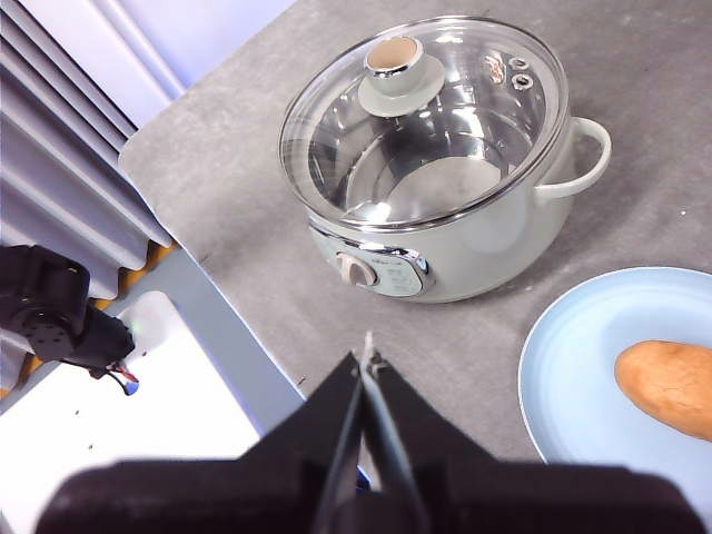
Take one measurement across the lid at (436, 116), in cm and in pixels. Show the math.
Actual size ≈ 23.5 cm
Edges: (292, 184), (557, 60)
Apparent size = √((557 - 292)² + (184 - 60)²) = 293 px
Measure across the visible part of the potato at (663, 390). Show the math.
Actual size ≈ 5.3 cm
Edges: (663, 342), (663, 422)
Apparent size = 422 - 342 = 80 px
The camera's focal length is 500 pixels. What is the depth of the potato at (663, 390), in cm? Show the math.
Depth = focal length · actual size / apparent size = 500 · 5.3 / 80 = 33.1 cm
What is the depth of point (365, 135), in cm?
50.8
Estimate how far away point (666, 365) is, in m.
0.331
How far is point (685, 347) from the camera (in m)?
0.336
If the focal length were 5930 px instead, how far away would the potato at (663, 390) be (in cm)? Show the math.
Depth = focal length · actual size / apparent size = 5930 · 5.3 / 80 = 392.9 cm
